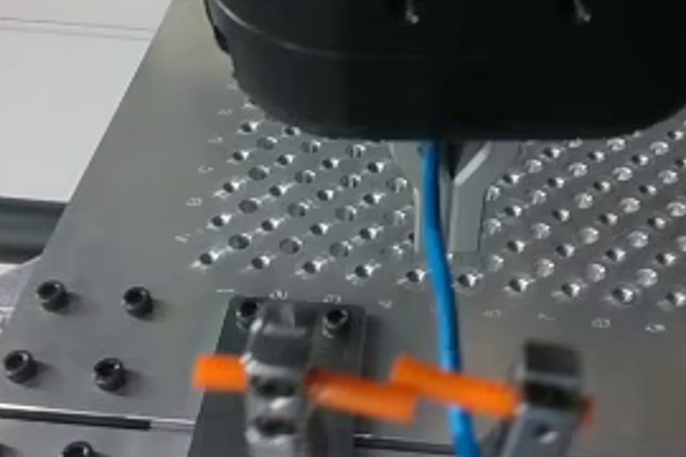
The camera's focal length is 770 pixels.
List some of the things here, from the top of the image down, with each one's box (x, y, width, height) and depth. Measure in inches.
- black bolt: [36, 279, 33, 33]; 10.7 in
- black bolt: [122, 287, 33, 30]; 11.0 in
- black bolt: [236, 300, 26, 30]; 10.7 in
- black bolt: [323, 307, 28, 28]; 10.7 in
- black bolt: [3, 350, 35, 33]; 10.1 in
- black bolt: [94, 358, 33, 33]; 10.1 in

